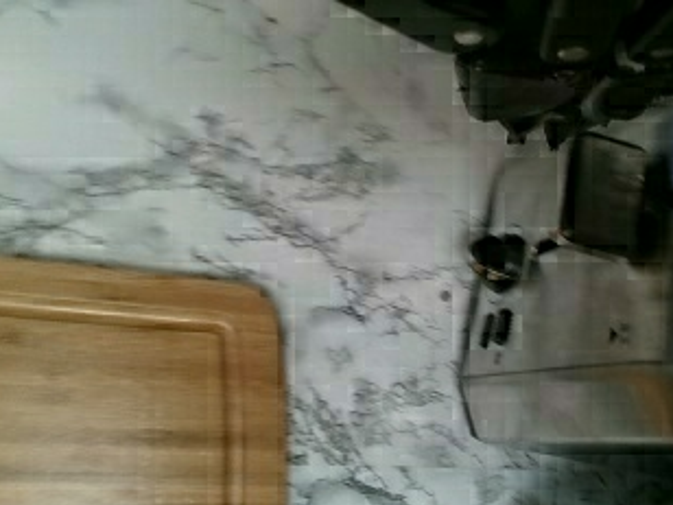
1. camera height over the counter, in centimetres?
It's 32.9 cm up.
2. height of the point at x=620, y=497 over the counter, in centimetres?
Its height is 0.0 cm.
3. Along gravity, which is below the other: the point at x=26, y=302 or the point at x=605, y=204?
It's the point at x=26, y=302.
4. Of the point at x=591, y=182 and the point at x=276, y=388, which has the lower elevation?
It's the point at x=276, y=388.
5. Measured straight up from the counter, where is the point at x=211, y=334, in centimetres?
It's 1.8 cm up.
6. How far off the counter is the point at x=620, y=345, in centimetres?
Its height is 14.3 cm.
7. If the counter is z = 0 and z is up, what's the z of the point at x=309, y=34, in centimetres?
It's 0.0 cm up.
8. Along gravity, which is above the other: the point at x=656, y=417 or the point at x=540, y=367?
It's the point at x=656, y=417.
